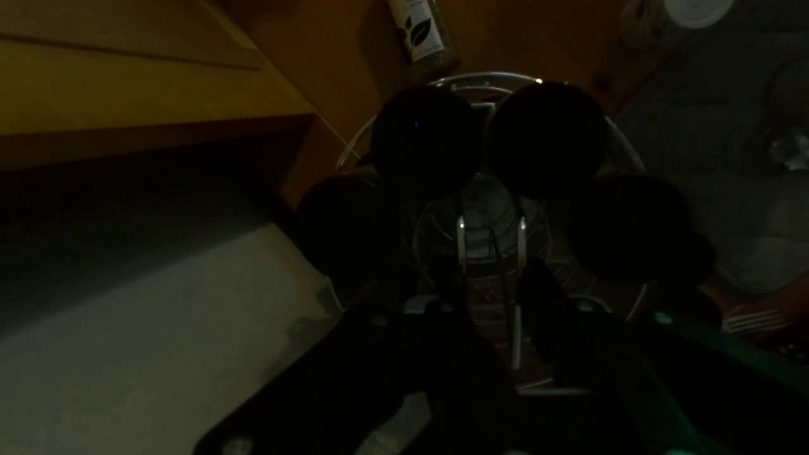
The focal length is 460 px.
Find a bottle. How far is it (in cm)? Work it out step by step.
Position in the image: (422, 30)
Edge pixels: (402, 42), (447, 28)
Size in pixels = √((447 − 402)² + (42 − 28)²) = 47 px
Actual size ≈ 3.7 cm
Distance from the camera = focal length × actual size ÷ size in pixels = 460 × 3.7 ÷ 47 = 36.2 cm
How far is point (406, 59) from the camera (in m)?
0.371
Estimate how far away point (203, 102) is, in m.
0.271
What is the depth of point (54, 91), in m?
0.183
